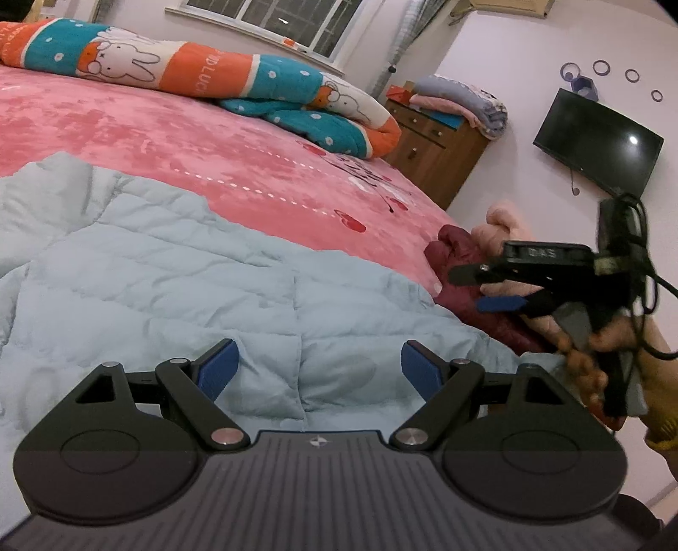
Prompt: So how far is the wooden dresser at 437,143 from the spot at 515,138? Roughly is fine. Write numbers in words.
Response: forty-eight centimetres

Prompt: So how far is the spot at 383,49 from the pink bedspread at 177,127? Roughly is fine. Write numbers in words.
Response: two hundred twenty centimetres

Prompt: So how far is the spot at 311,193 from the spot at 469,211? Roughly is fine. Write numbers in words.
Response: one hundred fifty-one centimetres

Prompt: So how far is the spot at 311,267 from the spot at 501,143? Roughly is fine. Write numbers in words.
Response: one hundred eighty-two centimetres

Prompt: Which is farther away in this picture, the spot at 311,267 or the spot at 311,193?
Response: the spot at 311,193

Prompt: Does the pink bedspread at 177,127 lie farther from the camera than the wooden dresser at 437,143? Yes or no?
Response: no

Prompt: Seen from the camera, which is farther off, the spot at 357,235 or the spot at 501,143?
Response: the spot at 501,143

